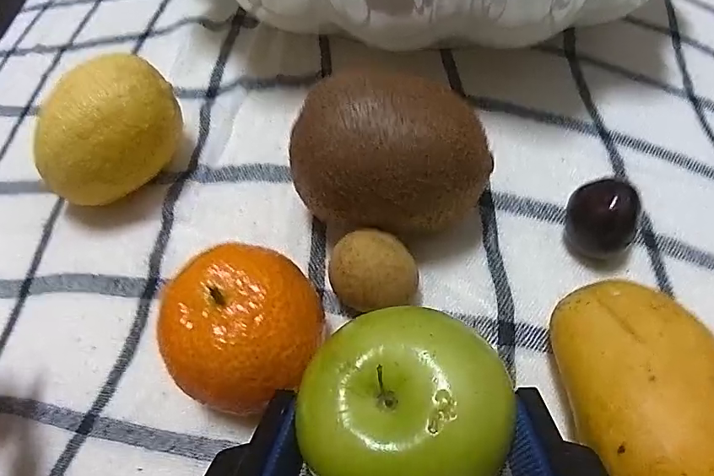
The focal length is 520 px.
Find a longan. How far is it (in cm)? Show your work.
Location: (374, 272)
Edges: (328, 276), (415, 261)
Size in the image = √((415 − 328)² + (276 − 261)²) = 88 px
Real size ≈ 2.6 cm
Distance from the camera = focal length × real size ÷ size in the image = 520 × 2.6 ÷ 88 = 15.4 cm
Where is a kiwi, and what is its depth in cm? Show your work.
Location: (389, 154)
Edges: (289, 159), (489, 148)
Size in the image = √((489 − 289)² + (159 − 148)²) = 200 px
Real size ≈ 6.0 cm
Distance from the camera = focal length × real size ÷ size in the image = 520 × 6.0 ÷ 200 = 15.6 cm
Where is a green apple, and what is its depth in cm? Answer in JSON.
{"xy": [406, 411], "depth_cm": 9.7}
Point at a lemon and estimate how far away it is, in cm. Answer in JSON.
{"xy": [106, 128], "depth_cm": 15.3}
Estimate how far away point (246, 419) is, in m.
0.146
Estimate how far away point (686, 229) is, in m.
0.178
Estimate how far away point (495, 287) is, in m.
0.168
